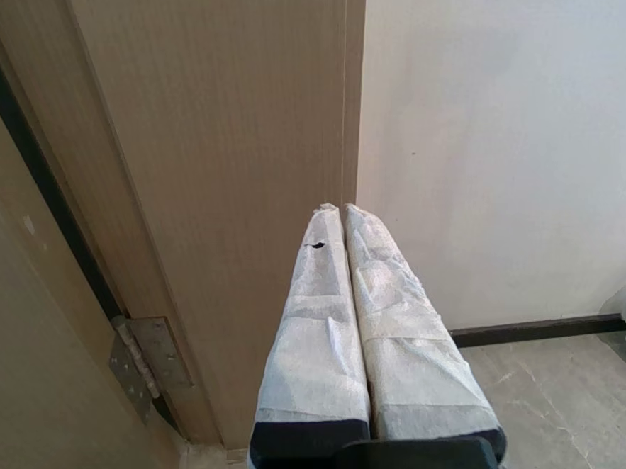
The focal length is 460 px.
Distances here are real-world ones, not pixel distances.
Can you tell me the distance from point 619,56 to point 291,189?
0.42 m

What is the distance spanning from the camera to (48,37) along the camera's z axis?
12.75 inches

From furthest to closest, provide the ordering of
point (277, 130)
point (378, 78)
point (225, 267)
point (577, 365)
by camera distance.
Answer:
point (577, 365) → point (378, 78) → point (225, 267) → point (277, 130)

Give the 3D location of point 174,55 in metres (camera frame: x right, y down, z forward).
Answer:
(-0.098, -0.125, 0.325)

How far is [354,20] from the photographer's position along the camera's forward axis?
0.33m

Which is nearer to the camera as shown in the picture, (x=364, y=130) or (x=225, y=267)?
(x=225, y=267)

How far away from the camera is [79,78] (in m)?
0.34

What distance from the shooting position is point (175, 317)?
20.37 inches

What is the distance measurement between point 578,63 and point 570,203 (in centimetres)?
22.0

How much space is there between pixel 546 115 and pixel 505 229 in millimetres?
186

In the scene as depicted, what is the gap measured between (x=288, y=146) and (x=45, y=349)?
0.899ft

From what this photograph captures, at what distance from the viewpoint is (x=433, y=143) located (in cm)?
58.3

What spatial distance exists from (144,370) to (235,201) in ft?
0.96

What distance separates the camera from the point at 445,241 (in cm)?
70.3

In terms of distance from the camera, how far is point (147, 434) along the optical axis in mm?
577

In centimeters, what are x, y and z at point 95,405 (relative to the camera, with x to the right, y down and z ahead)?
(-22.7, 17.9, 47.2)

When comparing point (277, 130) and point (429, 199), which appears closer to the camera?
point (277, 130)

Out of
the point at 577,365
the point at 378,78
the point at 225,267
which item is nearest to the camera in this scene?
the point at 225,267

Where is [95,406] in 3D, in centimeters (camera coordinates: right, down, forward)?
(-22.7, 17.9, 47.2)

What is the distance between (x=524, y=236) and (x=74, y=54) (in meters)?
0.64

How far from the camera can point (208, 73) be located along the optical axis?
334 millimetres

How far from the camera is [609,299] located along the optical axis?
85.4 centimetres

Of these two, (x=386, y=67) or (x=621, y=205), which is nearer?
(x=386, y=67)
